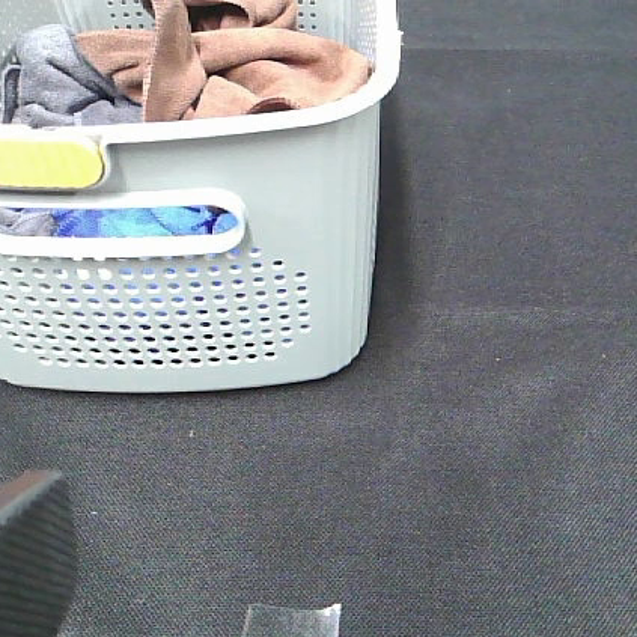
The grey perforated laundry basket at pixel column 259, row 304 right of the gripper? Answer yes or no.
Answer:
No
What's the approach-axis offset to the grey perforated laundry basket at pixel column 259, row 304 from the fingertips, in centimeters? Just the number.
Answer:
25.8
